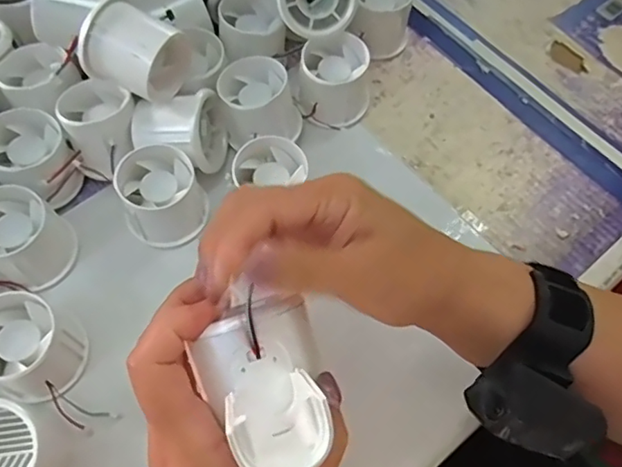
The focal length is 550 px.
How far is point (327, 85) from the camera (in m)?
0.401
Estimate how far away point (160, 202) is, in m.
0.356
